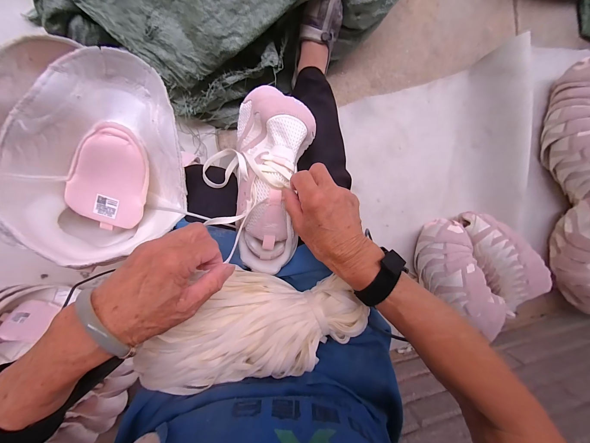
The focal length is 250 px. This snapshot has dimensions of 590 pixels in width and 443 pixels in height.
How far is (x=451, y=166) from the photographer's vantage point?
76.8cm

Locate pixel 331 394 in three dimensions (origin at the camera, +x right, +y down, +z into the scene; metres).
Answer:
(0.043, 0.206, 0.299)

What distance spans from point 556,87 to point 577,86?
0.155 ft

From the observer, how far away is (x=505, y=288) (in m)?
0.694

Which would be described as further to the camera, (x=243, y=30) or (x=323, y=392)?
(x=243, y=30)

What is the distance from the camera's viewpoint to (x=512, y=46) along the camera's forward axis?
0.670 metres

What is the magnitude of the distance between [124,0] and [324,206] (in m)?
0.603

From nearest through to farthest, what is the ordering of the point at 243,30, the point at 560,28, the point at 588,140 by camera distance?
the point at 243,30, the point at 588,140, the point at 560,28

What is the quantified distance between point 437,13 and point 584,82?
0.482 metres

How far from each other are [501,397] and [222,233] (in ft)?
1.061

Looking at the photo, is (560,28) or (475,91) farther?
(560,28)

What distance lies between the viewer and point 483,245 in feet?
2.256

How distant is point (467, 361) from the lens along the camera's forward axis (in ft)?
0.767

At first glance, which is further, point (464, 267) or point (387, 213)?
point (387, 213)

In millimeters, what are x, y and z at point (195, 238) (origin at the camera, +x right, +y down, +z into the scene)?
(-95, 16, 240)

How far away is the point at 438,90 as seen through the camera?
740 millimetres

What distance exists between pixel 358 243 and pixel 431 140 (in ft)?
2.127

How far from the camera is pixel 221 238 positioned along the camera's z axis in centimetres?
32.0

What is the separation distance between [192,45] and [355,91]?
0.432 meters

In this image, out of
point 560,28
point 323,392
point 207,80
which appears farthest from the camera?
point 560,28

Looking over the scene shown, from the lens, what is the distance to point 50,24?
493 millimetres

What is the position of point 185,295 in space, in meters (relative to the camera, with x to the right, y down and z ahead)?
(-0.094, 0.063, 0.215)

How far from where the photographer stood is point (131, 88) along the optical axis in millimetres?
270
